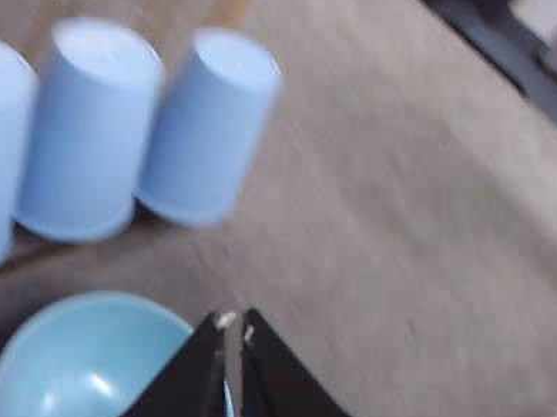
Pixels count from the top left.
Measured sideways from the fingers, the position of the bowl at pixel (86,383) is 8.2cm left.
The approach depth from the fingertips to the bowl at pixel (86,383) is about 19.1cm.
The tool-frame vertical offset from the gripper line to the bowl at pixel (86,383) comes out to 16.2cm down.
